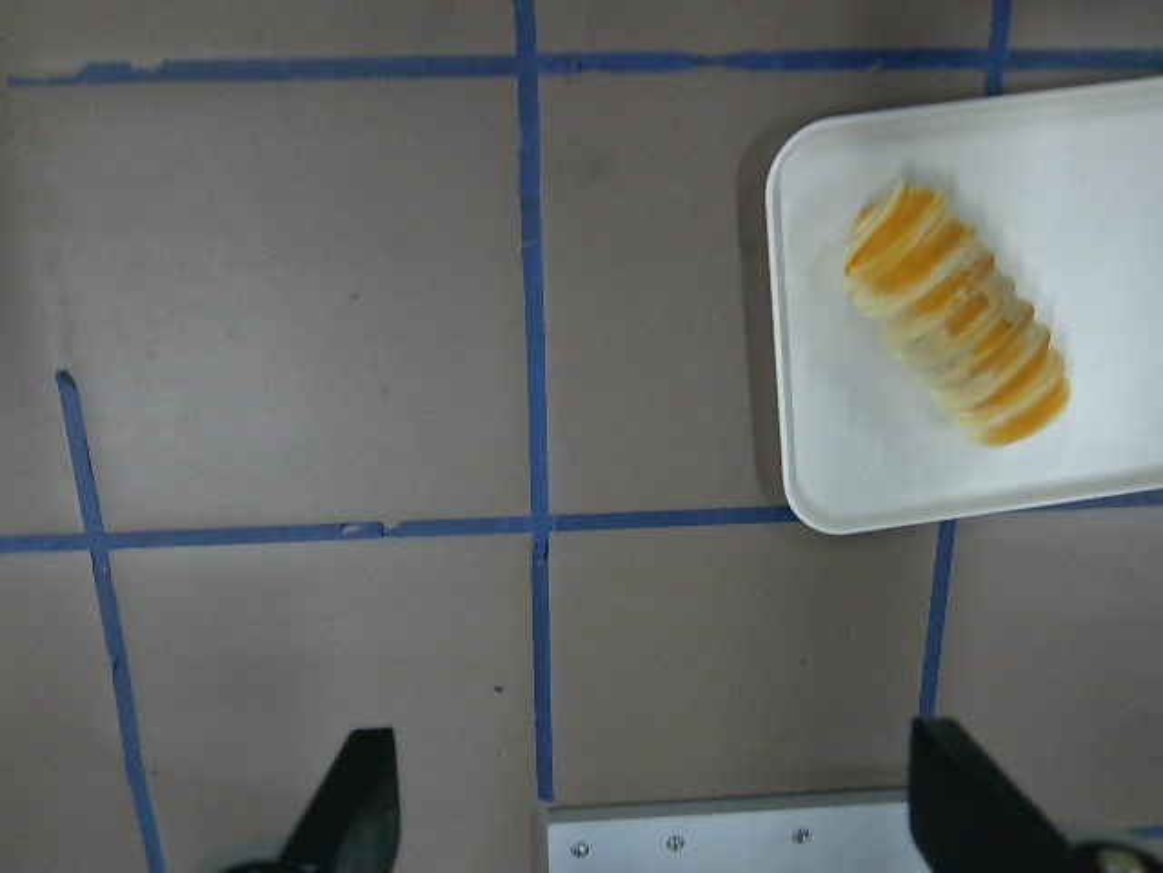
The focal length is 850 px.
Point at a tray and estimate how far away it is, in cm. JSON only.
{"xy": [1091, 202], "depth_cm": 44.8}
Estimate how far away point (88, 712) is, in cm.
49.5
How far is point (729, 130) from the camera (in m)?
0.428
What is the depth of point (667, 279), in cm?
44.7
